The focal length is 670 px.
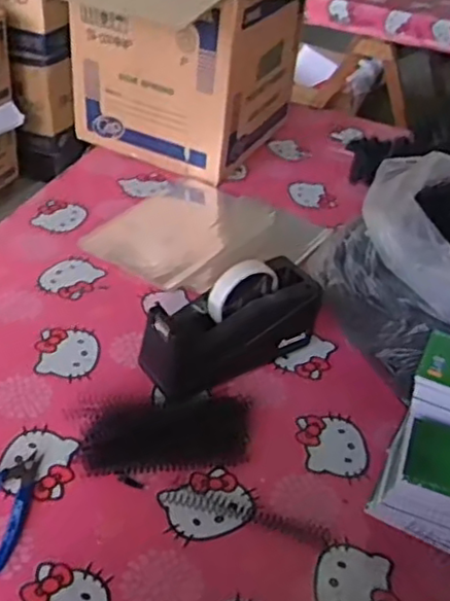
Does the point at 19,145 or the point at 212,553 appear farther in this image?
the point at 19,145

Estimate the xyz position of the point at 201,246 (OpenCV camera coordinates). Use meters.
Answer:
(-0.043, -0.097, 1.219)

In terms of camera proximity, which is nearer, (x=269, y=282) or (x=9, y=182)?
(x=269, y=282)

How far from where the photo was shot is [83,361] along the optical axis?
774mm

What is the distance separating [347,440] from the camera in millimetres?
722

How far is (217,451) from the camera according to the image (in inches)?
26.81

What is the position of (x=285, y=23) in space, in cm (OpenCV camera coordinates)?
(10.2, -46.7, 114.7)

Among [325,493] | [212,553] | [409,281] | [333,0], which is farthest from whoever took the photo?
[333,0]

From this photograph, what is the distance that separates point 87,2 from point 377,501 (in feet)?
2.755

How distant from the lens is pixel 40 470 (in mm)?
645

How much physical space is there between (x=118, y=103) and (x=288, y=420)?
64.3cm

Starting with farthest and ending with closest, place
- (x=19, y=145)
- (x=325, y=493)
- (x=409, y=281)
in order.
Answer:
(x=19, y=145), (x=409, y=281), (x=325, y=493)

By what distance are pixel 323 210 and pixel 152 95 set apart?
13.05 inches

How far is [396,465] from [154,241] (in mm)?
720

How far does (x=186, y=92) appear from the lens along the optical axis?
1052 millimetres

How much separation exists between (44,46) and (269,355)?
2.048 metres

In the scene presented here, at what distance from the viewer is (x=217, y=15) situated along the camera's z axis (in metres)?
0.954

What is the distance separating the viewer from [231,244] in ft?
3.891

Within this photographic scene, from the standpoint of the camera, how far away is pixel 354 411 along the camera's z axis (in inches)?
29.72

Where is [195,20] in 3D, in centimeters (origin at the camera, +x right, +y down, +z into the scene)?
(-4.2, -39.8, 96.9)

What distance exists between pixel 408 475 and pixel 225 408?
21.1 cm

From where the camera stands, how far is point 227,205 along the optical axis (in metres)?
1.137
